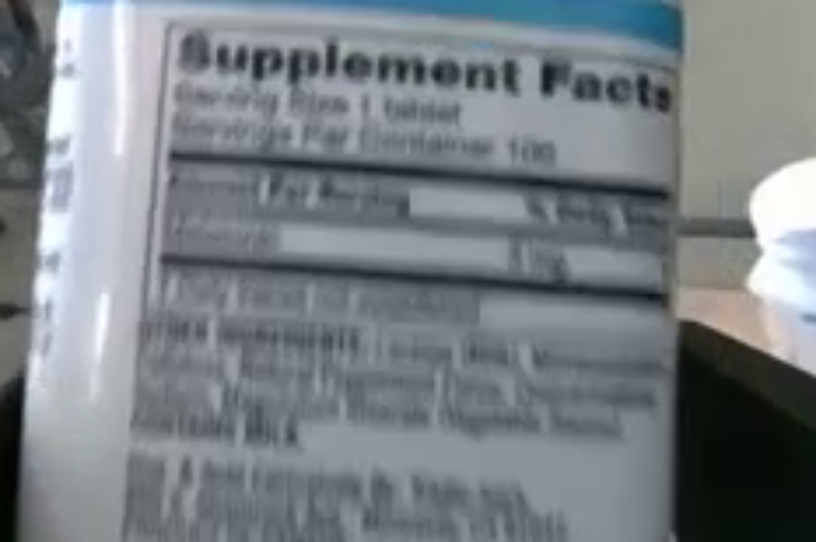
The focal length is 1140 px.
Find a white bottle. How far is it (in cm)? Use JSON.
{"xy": [351, 442], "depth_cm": 7.9}
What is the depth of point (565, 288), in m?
0.081
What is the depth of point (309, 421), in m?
0.080
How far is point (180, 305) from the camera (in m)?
0.081
